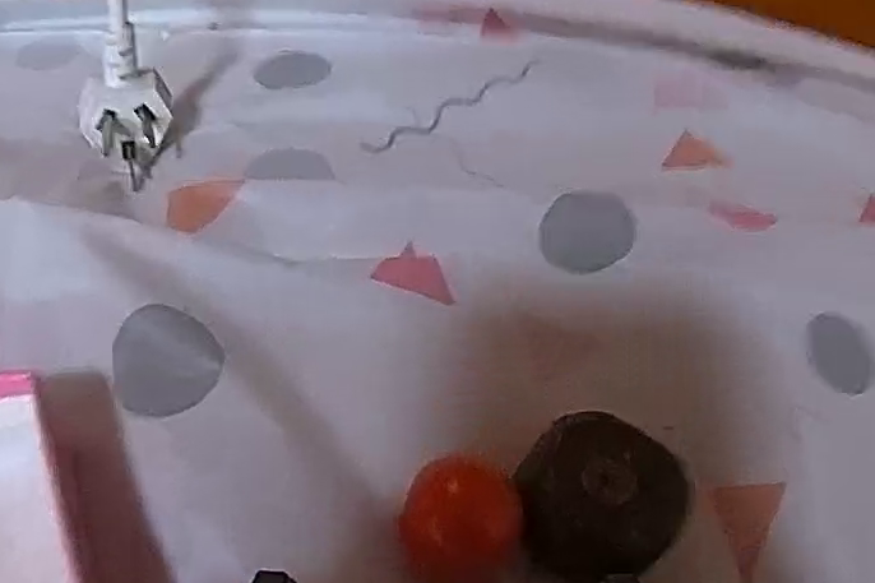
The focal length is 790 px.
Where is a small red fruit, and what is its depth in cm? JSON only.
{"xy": [459, 519], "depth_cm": 16.4}
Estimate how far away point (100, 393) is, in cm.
17.7
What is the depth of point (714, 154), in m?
0.291
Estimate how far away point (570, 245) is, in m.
0.244
